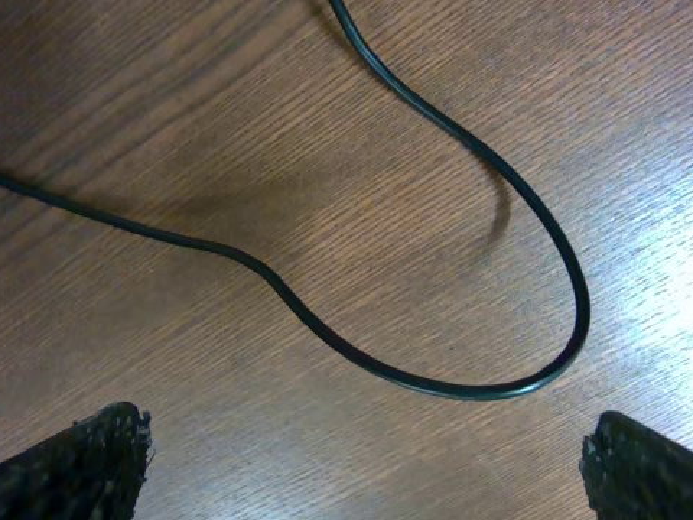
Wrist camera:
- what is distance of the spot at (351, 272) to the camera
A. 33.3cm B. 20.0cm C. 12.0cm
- B.
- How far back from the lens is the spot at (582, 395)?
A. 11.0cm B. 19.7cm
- B.
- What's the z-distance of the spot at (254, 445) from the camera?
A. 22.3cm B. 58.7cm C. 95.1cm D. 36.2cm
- A.
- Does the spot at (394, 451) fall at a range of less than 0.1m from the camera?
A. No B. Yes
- A.
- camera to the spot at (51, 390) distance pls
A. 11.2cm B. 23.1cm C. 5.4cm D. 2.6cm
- B.
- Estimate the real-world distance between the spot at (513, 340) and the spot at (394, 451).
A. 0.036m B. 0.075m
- B.
